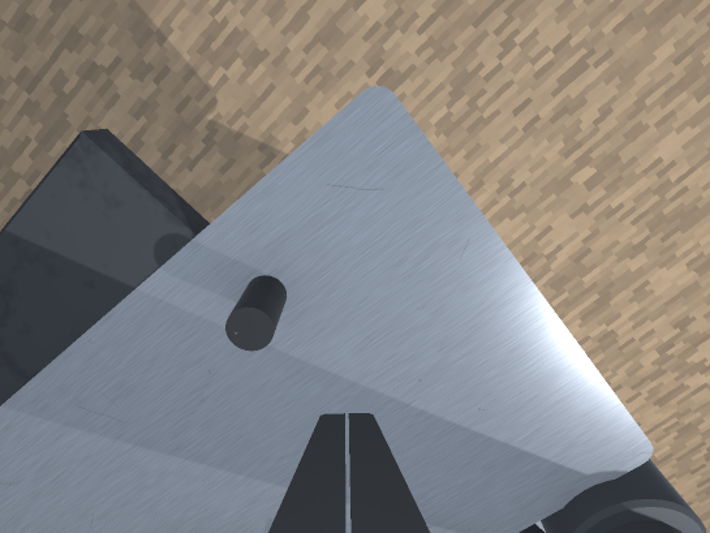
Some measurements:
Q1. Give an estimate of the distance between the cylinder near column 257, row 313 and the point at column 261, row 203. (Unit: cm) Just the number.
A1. 6

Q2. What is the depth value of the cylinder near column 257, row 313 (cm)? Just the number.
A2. 21

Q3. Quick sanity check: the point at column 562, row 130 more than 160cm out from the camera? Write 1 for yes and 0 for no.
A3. 0

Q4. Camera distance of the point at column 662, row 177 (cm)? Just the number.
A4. 86

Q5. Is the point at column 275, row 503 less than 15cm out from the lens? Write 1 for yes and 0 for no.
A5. 0

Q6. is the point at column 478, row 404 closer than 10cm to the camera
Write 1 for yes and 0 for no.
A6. 0

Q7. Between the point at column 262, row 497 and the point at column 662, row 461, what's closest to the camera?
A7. point at column 262, row 497

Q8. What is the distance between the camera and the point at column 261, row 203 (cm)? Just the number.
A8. 24

